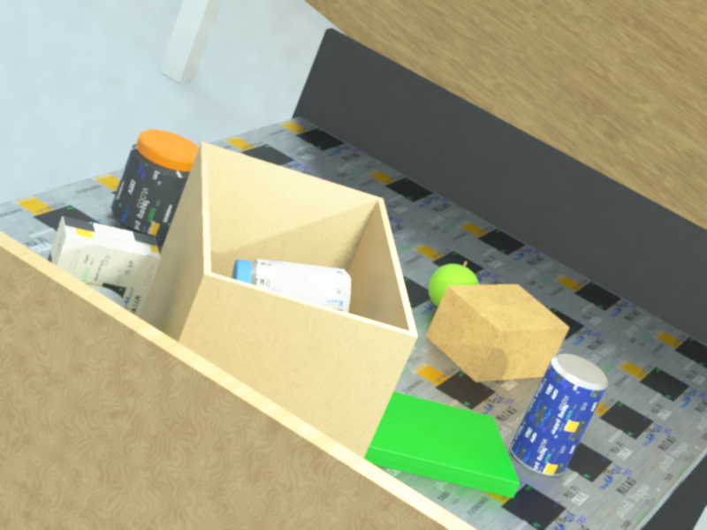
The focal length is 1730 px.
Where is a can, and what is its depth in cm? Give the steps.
Position in the image: (558, 414)
Opposite edges: (531, 469), (585, 360)
Size in pixels = √((585 − 531)² + (469 − 360)²) = 122 px
Physical size ≈ 13.2 cm
Distance = focal length × physical size ÷ size in pixels = 1730 × 13.2 ÷ 122 = 187.2 cm
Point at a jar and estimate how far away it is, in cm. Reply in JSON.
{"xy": [154, 182], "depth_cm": 200.8}
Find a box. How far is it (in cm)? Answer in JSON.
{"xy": [496, 331], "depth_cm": 199.7}
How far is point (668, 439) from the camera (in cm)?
207.9
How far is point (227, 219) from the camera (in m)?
1.79
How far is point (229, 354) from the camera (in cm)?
153.1
